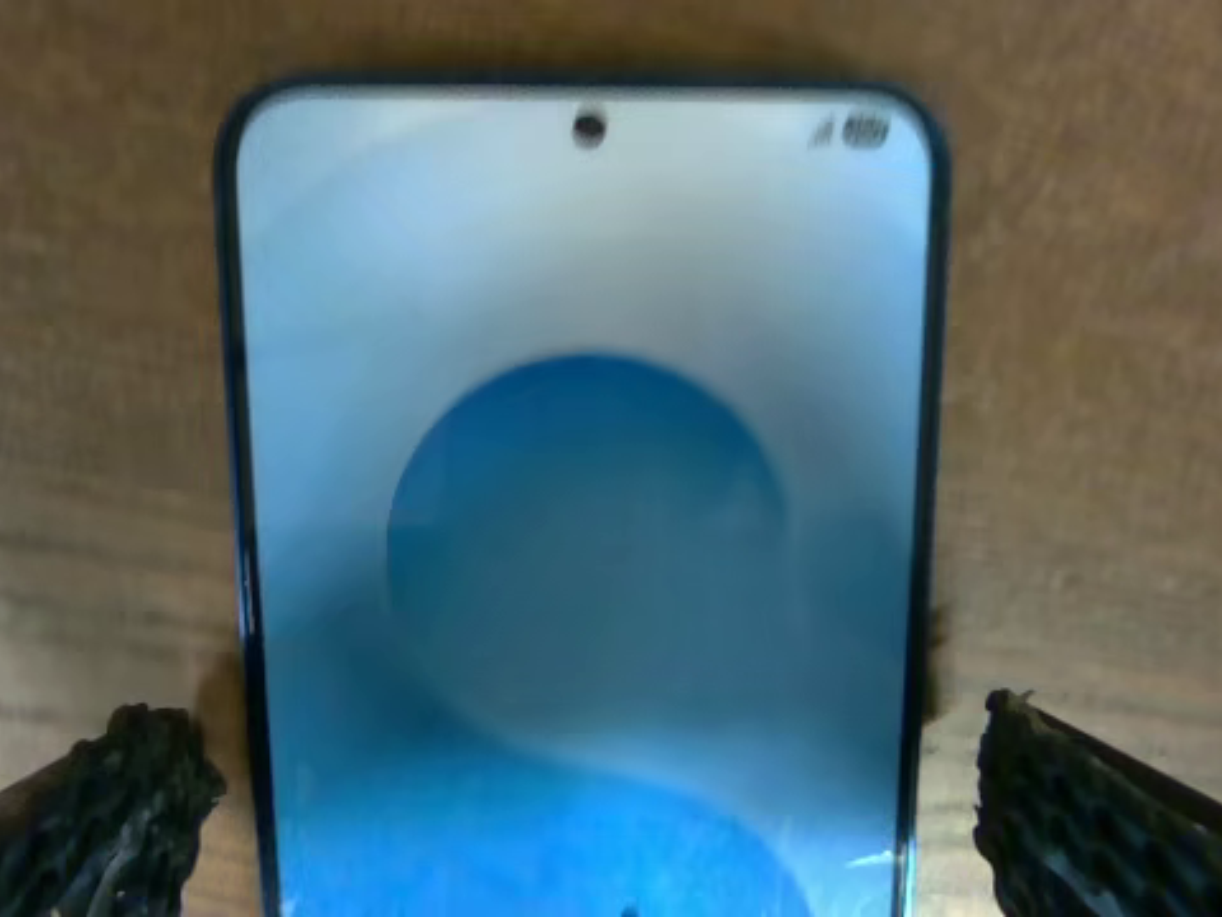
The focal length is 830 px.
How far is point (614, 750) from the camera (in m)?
0.097
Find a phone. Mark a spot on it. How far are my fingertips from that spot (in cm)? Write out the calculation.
Where the fingertips would meet: at (589, 753), depth: about 9.5 cm
Phone: at (581, 284), depth: about 9.1 cm
Forward = object depth - fingertip depth = 9.1 - 9.5 = -0.4 cm
Right of the fingertips: about -0.1 cm
Down from the fingertips: about -5.3 cm
Straight-line distance = sqrt(forward^2 + right^2 + down^2) = sqrt((-0.4)^2 + (-0.1)^2 + (-5.3)^2) = 5.3 cm
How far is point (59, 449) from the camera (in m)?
0.095
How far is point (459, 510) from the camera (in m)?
0.093
